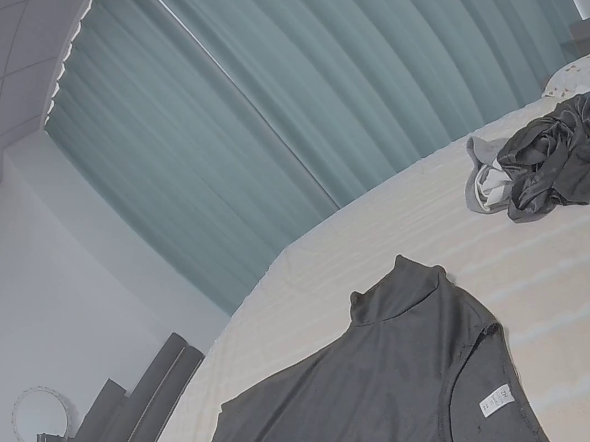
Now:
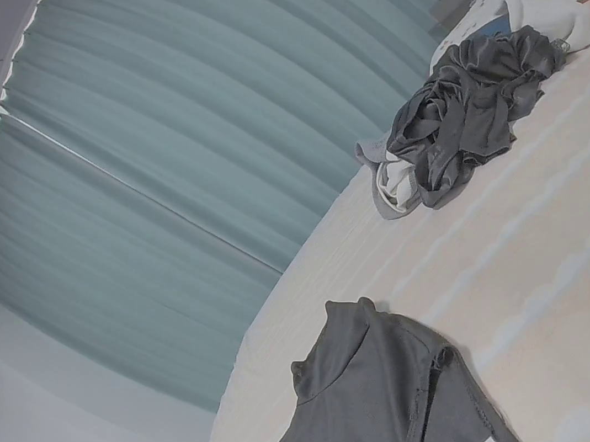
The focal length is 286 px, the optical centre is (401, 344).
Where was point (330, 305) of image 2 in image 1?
[400, 259]
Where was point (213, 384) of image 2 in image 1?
[232, 284]
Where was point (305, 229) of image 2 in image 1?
[376, 176]
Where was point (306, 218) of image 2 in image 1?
[380, 165]
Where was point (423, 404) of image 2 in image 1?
[466, 353]
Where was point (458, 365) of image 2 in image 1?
[499, 336]
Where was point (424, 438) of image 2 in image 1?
[459, 374]
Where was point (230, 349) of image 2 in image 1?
[262, 258]
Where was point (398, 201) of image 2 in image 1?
[487, 200]
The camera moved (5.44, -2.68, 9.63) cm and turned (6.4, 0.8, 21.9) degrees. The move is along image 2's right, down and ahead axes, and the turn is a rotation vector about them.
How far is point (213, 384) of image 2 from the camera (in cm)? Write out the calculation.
Same point in image 1: (232, 284)
Lens distortion: too large to triangulate
Depth by eye ≈ 221.1 cm
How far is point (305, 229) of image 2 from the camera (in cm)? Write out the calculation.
Same point in image 1: (376, 176)
Lens distortion: too large to triangulate
Depth by eye ≈ 152.4 cm
